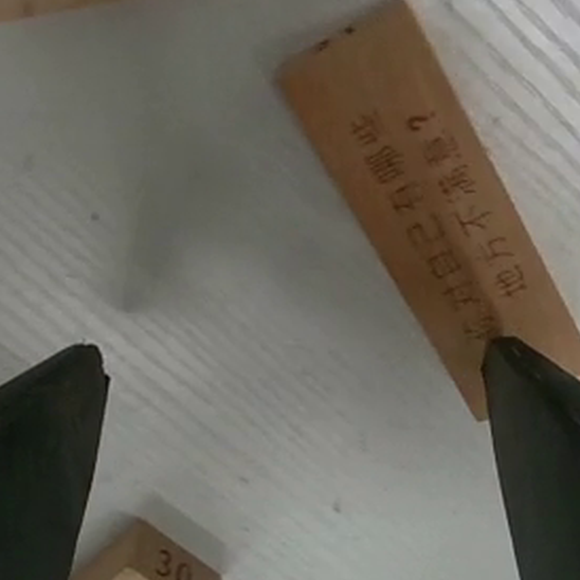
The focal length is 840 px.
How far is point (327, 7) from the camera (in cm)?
14.1
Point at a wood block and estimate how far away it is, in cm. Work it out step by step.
Location: (377, 109)
Edge pixels: (375, 246), (498, 180)
Size in pixels = √((498 − 375)² + (246 − 180)²) = 140 px
Real size ≈ 2.5 cm
Depth = focal length × real size / size in pixels = 840 × 2.5 / 140 = 15.0 cm
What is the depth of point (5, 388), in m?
0.12
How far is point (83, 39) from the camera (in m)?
0.14
